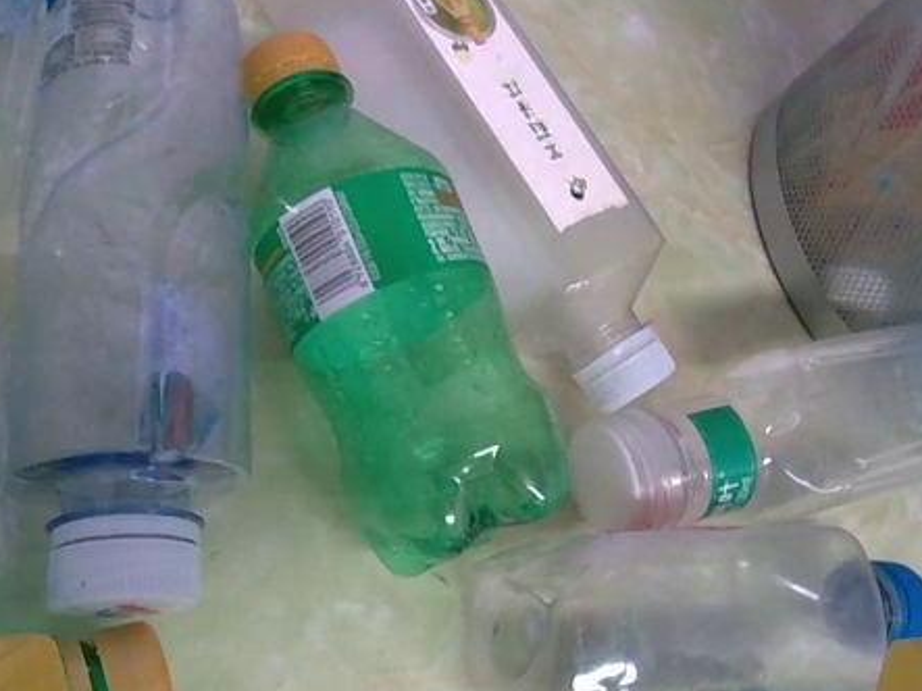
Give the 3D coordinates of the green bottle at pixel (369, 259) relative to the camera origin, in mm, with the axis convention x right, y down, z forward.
(-23, -29, 207)
